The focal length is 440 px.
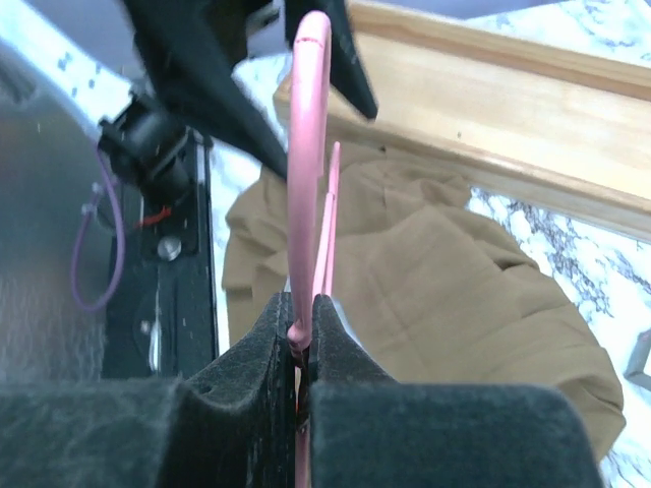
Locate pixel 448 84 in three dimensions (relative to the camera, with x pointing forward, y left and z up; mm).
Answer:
(631, -175, 227)

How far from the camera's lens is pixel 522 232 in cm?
51.6

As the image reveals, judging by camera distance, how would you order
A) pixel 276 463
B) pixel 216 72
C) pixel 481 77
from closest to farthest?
1. pixel 276 463
2. pixel 216 72
3. pixel 481 77

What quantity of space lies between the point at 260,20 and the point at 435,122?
15.63 inches

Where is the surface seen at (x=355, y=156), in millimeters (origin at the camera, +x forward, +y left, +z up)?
(546, -37, 108)

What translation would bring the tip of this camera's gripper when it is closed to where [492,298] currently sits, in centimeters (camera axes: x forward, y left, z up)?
(26.3, -16.2, -3.1)

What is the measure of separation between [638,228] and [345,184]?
32.6cm

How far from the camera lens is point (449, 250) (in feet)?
1.387

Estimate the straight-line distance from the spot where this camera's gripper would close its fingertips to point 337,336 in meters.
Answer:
0.047

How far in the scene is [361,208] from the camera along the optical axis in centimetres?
47.0

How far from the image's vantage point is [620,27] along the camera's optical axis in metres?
0.670

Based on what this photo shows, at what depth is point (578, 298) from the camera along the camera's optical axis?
0.472 meters

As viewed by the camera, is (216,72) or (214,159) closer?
(216,72)

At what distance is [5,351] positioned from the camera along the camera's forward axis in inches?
19.64

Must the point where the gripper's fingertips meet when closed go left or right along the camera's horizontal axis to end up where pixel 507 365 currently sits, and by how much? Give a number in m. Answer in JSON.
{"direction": "right", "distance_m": 0.160}

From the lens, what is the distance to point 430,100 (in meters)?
0.620

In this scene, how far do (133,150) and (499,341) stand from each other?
403 mm

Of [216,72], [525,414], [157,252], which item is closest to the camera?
[525,414]

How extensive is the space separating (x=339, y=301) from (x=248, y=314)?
0.494 ft

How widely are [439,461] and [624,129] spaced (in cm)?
67.8

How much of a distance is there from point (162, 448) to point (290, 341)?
0.239ft

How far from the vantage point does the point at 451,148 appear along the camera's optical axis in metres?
0.520

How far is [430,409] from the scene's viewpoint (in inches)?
1.27

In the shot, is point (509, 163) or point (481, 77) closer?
point (509, 163)

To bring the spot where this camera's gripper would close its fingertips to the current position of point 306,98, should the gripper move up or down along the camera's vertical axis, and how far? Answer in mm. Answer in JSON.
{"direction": "up", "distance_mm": 46}

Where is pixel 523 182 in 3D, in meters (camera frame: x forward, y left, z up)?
(0.506, -0.227, 0.070)

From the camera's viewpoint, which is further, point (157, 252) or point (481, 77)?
point (481, 77)
